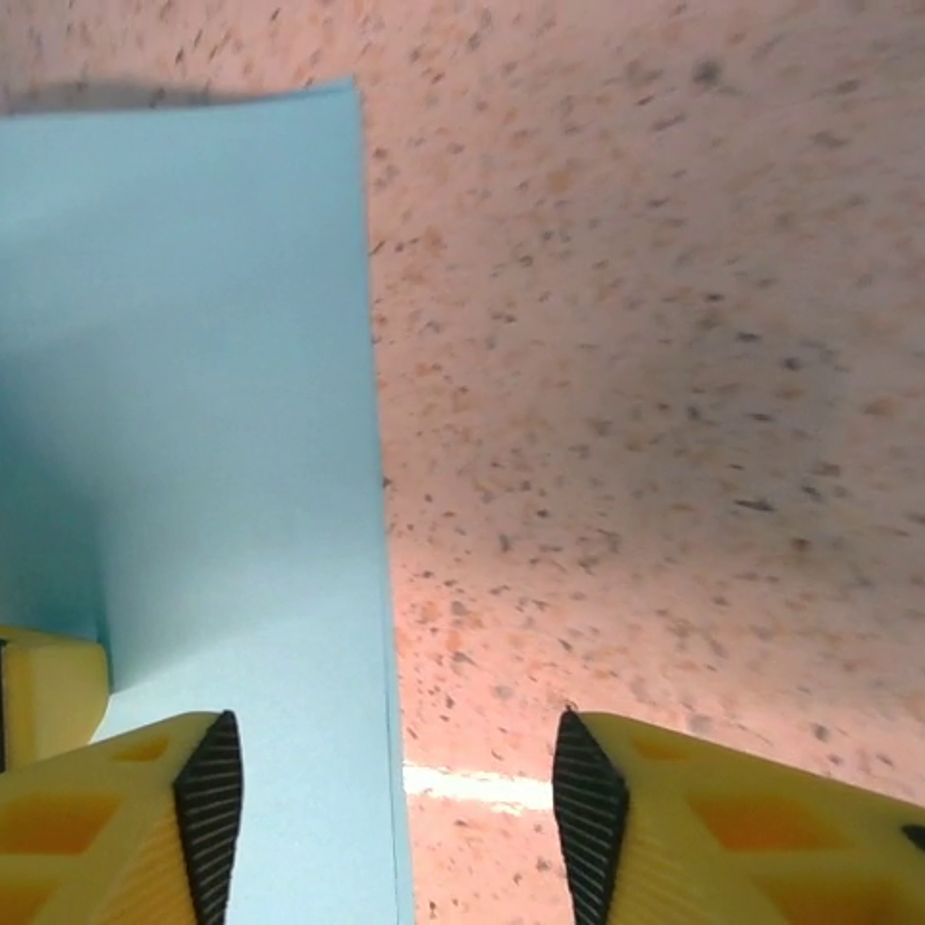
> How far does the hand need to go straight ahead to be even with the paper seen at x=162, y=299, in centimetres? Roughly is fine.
Close to 9 cm.
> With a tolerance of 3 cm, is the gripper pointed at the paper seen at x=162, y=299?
no
